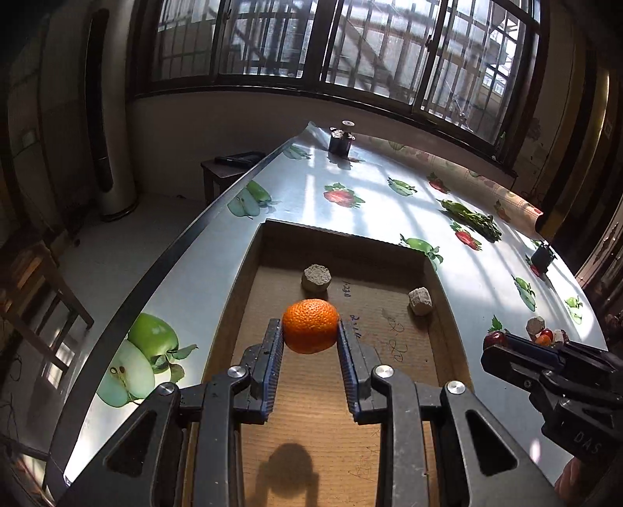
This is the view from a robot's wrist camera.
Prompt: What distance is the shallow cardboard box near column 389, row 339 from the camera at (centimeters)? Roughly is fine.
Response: 21 cm.

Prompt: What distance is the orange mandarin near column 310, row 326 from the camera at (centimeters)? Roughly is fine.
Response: 11 cm.

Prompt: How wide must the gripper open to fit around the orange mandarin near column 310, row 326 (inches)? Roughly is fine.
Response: 1 in.

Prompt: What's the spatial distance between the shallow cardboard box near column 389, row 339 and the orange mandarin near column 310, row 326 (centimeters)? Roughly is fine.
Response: 13 cm.

